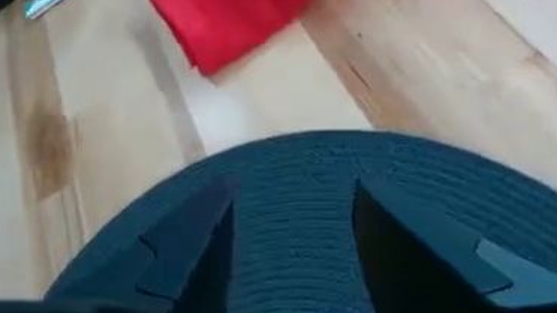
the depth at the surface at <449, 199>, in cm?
23.8 cm.
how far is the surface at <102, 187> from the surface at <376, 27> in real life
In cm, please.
20.4 cm.
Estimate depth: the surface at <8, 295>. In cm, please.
31.5 cm.
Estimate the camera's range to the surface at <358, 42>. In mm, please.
294 mm.
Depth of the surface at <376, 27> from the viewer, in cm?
29.4 cm.
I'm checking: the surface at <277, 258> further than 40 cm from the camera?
No.
